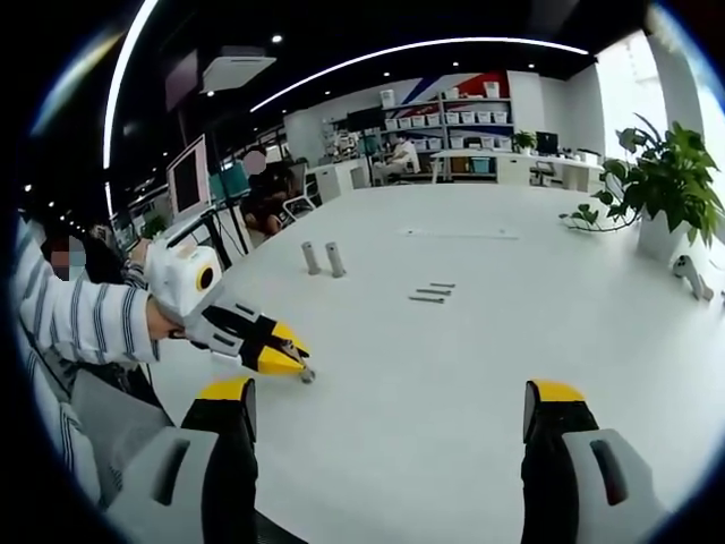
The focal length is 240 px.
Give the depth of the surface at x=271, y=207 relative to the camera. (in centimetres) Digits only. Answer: 222.9
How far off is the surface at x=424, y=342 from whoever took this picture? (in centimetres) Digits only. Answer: 27.9
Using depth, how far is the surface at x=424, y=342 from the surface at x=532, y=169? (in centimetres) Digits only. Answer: 432.5
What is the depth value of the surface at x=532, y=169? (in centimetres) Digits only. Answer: 317.6
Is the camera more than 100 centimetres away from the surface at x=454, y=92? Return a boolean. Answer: True
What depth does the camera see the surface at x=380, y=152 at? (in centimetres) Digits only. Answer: 390.1
